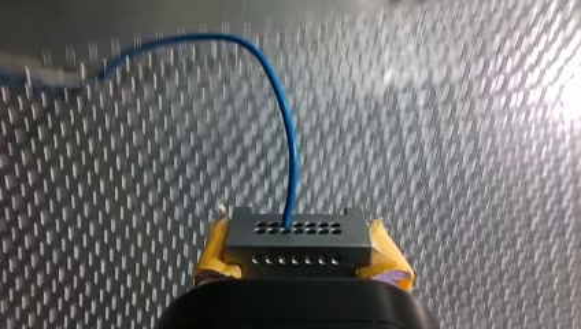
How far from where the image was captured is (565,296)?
476mm

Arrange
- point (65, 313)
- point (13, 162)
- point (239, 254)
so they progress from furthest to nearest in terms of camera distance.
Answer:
point (65, 313) > point (13, 162) > point (239, 254)

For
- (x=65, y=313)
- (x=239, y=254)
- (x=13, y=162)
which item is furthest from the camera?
(x=65, y=313)

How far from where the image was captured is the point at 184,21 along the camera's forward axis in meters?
0.377

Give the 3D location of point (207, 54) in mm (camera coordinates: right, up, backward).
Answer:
(-79, 113, -384)

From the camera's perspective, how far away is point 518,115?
43.3cm

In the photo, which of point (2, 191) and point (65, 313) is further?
point (65, 313)

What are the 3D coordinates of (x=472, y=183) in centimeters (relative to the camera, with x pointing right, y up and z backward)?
(19.0, -0.7, -43.8)

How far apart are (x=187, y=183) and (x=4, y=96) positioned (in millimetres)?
175

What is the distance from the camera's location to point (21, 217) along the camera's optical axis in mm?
383

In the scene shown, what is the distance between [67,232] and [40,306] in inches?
3.13

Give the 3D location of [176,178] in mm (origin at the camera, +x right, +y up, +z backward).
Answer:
(-112, -3, -396)

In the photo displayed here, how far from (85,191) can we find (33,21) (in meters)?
0.156

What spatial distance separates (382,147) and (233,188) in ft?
0.512

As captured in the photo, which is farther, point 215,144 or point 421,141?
point 421,141

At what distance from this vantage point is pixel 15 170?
376 mm

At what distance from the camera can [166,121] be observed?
387mm

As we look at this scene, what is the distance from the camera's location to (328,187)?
1.370 ft

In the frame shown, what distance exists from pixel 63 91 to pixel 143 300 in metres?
0.212

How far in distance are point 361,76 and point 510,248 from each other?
253 millimetres

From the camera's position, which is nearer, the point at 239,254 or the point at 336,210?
the point at 239,254

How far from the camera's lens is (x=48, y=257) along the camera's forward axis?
1.289ft

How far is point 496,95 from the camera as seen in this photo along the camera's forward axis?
16.79 inches
